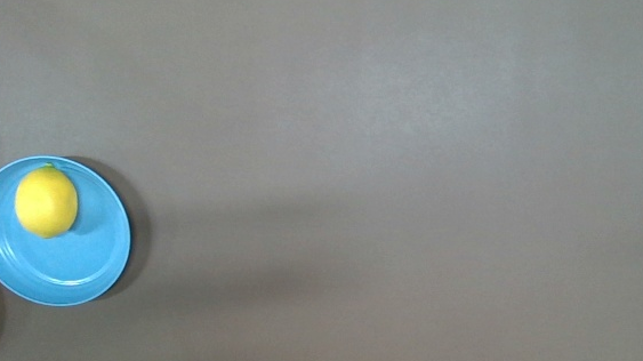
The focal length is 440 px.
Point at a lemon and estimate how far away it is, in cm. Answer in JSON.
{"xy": [46, 200], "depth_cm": 52.3}
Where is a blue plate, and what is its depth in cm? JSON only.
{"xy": [87, 271], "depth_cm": 58.6}
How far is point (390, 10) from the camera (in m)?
0.547
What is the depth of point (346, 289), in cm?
61.0
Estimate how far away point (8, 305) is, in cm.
60.5
